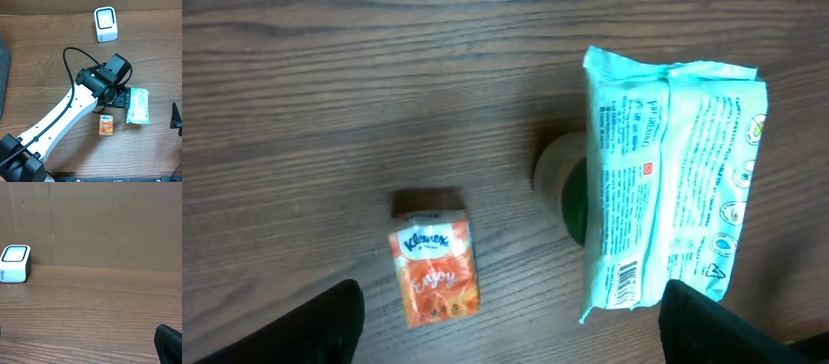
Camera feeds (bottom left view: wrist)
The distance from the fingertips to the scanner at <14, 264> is 45 cm.
